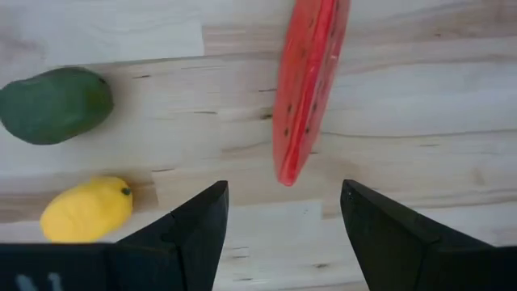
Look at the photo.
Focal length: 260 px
Prompt: If the robot kept only the right half of the image, would the green avocado still be visible?
A) no B) yes
Response: A

Prompt: If you read the image row by row starting at the top edge, which of the green avocado or the pale yellow fruit seen at x=89, y=210 comes up first?
A) the pale yellow fruit B) the green avocado
Response: B

Prompt: If the photo were rotated 360 degrees, which side would the green avocado end up on, right or left?
A) left B) right
Response: A

Prompt: If the photo is rotated 90 degrees clockwise, which ends up farther left: the green avocado or the pale yellow fruit seen at x=89, y=210?
A) the pale yellow fruit B) the green avocado
Response: A

Prompt: From the camera's view, is it false that the pale yellow fruit seen at x=89, y=210 is to the right of the gripper?
A) yes B) no
Response: A

